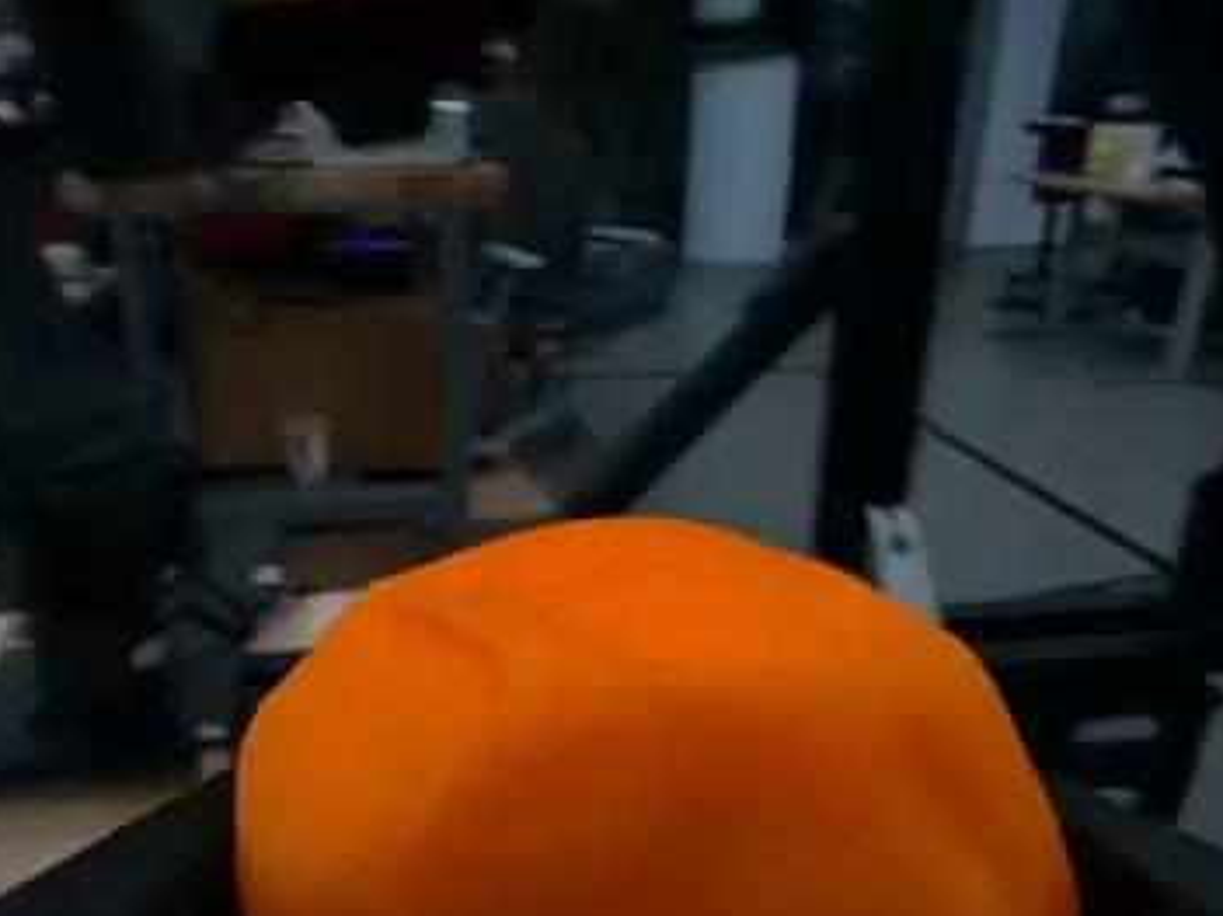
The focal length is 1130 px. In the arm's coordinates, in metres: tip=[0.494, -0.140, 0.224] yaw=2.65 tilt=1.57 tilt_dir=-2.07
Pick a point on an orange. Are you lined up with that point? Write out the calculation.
Orange: pixel (649, 875)
Where the gripper would land if it went straight down: (649, 824)
Gap right in the picture ~ -0.002 m
Gap up in the picture ~ -0.026 m
Picture right, in the arm's axes = (cos(yaw), sin(yaw)) = (cos(2.65), sin(2.65)) = (-0.882, 0.472)
Picture up, in the arm's axes = (-sin(yaw), cos(yaw)) = (-0.472, -0.882)
Move = gap right * picture right + gap up * picture up = -0.002 * (-0.882, 0.472) + (-0.026) * (-0.472, -0.882) = (0.014, 0.022) m
New position = tip + move = (0.494, -0.140) + (0.014, 0.022) = (0.508, -0.118) m
Distance to move = sqrt(0.014**2 + 0.022**2) = 0.026 m
Lined up (within 0.02 m)? 0.026 >= 0.02, so no
